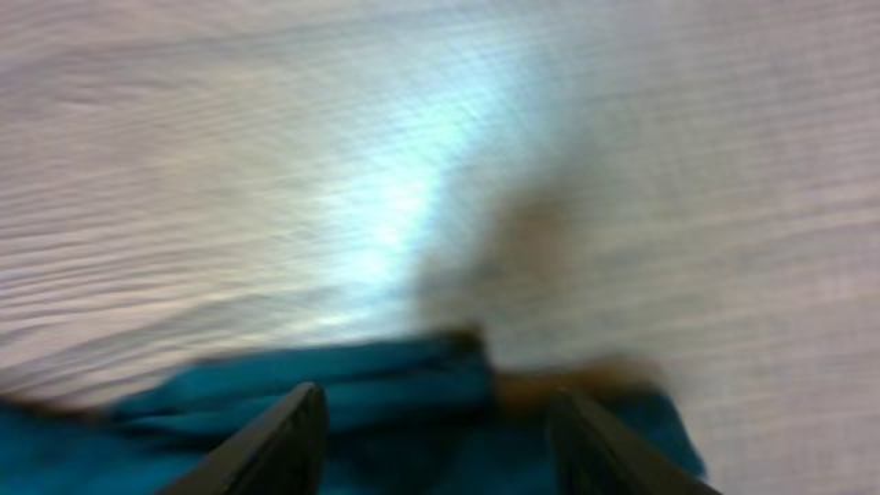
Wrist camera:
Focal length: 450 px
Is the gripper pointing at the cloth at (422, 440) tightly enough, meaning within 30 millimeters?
No.
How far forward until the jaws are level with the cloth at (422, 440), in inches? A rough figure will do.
2 inches.
